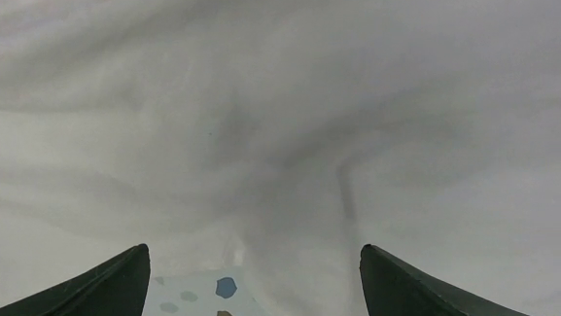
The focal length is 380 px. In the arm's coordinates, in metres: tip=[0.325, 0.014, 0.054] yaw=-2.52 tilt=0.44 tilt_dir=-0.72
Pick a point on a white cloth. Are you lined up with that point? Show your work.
White cloth: pixel (262, 120)
Spot straight below the gripper: (264, 206)
Error right in the image ≈ -0.001 m
Error up in the image ≈ 0.044 m
Image right, in the arm's axes = (cos(yaw), sin(yaw)) = (cos(-2.52), sin(-2.52)) = (-0.813, -0.582)
Image up, in the arm's axes = (-sin(yaw), cos(yaw)) = (0.582, -0.813)
Move = error right × image right + error up × image up = -0.001 × (-0.813, -0.582) + 0.044 × (0.582, -0.813) = (0.026, -0.035) m
Target = tip + move = (0.325, 0.014) + (0.026, -0.035) = (0.351, -0.021) m
Distance to move = √(0.026² + (-0.035)²) = 0.044 m
Lined up (within 0.02 m)? 0.044 ≥ 0.02, so no
